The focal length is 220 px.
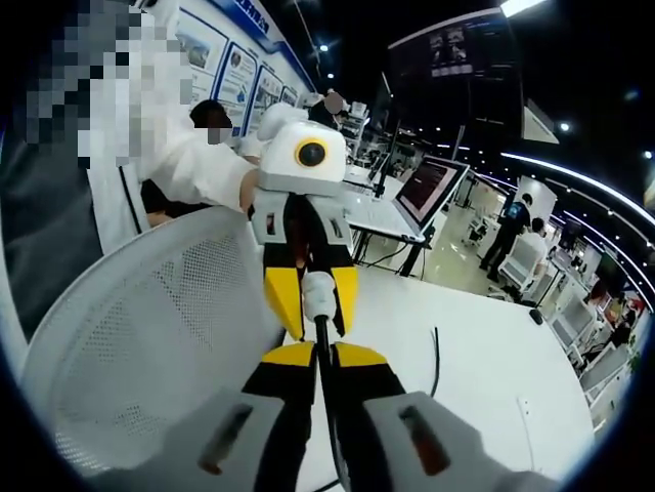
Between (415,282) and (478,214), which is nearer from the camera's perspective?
(415,282)

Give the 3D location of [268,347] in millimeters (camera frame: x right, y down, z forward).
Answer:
(-101, 170, 330)

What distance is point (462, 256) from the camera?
10.526ft

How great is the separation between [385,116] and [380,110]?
0.07m

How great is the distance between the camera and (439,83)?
1.453ft

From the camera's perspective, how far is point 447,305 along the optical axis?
567mm

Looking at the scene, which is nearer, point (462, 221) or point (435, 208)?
point (435, 208)

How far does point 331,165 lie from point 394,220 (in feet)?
1.62

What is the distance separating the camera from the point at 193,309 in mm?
200

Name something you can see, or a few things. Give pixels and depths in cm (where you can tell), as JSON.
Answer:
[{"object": "cable", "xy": [322, 332]}, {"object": "gland", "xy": [318, 291], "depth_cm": 12.4}]

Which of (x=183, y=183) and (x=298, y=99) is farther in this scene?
(x=298, y=99)

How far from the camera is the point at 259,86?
78.65 inches

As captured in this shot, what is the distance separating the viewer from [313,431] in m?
0.22

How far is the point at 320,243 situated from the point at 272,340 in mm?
266

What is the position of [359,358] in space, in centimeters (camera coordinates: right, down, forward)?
(1.5, 5.1, 9.1)

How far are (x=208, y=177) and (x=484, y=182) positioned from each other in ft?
19.85

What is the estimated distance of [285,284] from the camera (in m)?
0.13

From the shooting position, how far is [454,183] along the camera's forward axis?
1.562 feet
